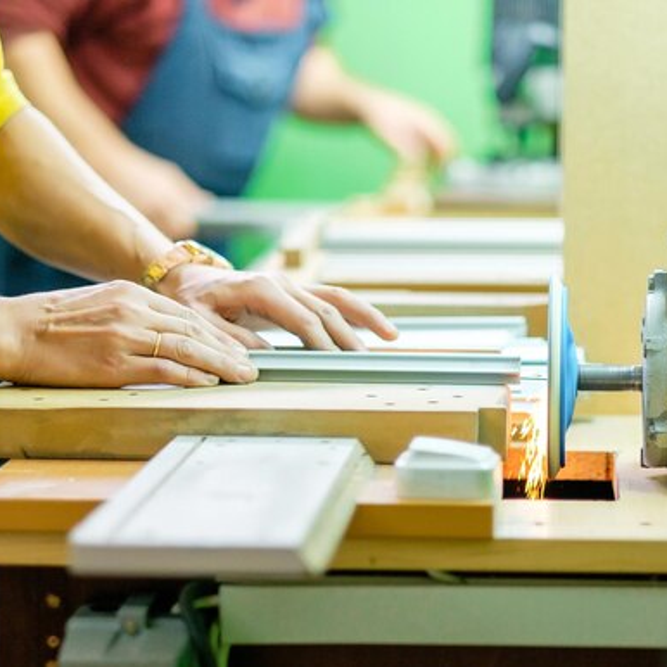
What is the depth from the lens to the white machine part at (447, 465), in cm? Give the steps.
Edge pixels: (393, 468), (501, 471)
Physical span across the view ≈ 8.1 cm
Span in pixels = √((501 − 393)² + (471 − 468)²) = 108 px
Focal length ≈ 1530 px
Distance from the camera = focal length × physical span ÷ span in pixels = 1530 × 8.1 ÷ 108 = 114.8 cm
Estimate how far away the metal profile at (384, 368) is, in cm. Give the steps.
Edge pixels: (253, 364), (519, 370)
Physical span across the view ≈ 25.4 cm
Span in pixels = √((519 − 253)² + (370 − 364)²) = 266 px
Distance from the camera = focal length × physical span ÷ span in pixels = 1530 × 25.4 ÷ 266 = 146.1 cm
